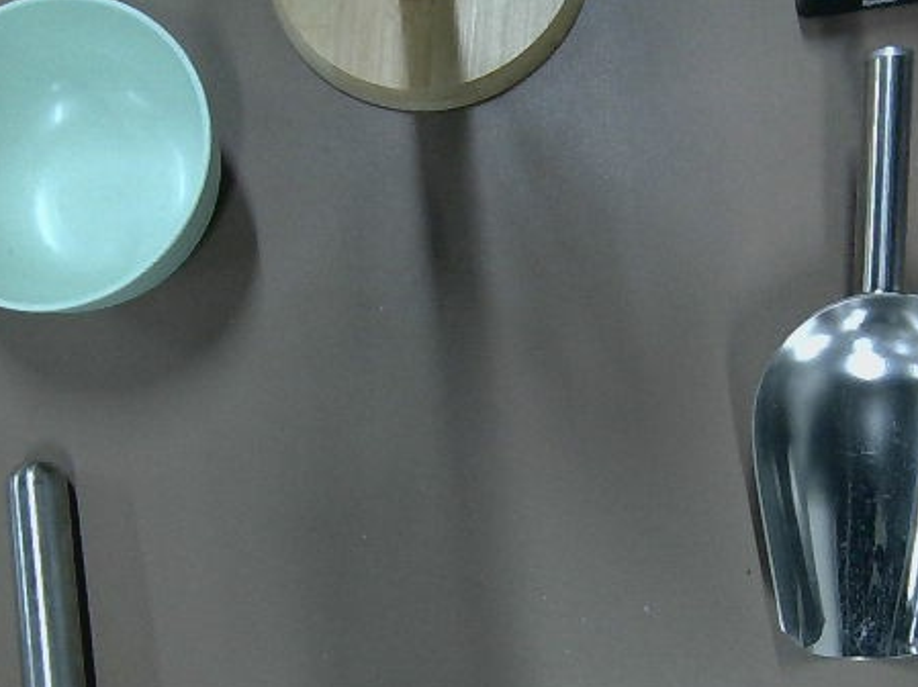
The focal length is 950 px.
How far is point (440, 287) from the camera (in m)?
0.418
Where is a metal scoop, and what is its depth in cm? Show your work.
Location: (884, 405)
Edges: (883, 50), (883, 655)
Size in the image = 655 - 50 = 605 px
True size ~ 23.2 cm
Distance = focal length * true size / size in the image = 950 * 23.2 / 605 = 36.4 cm
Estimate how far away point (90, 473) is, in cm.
42.4
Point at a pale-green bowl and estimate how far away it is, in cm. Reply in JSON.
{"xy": [56, 146], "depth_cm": 42.8}
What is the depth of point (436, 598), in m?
0.405
